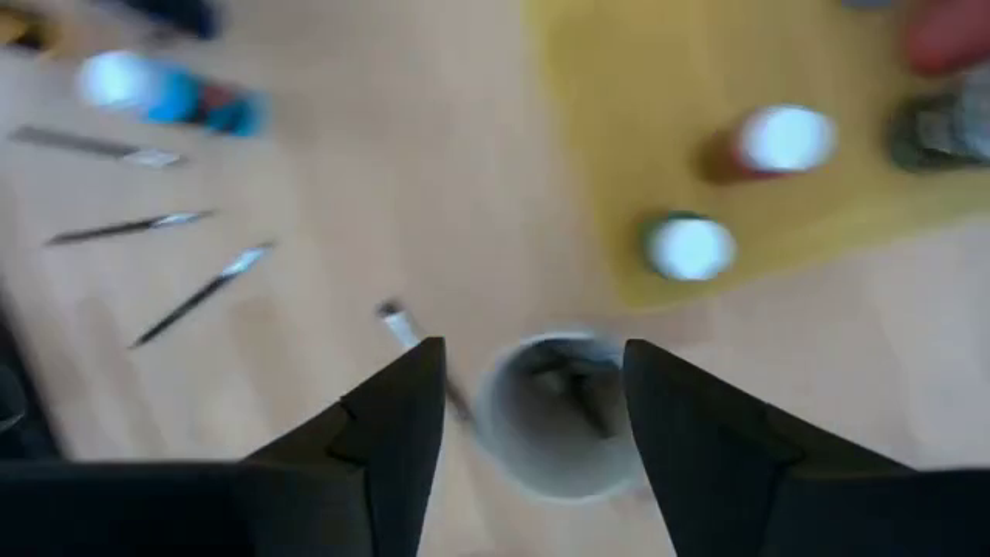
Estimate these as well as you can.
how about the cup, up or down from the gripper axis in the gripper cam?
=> Down
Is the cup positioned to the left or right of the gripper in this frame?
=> Right
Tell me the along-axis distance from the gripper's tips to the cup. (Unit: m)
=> 0.129 meters
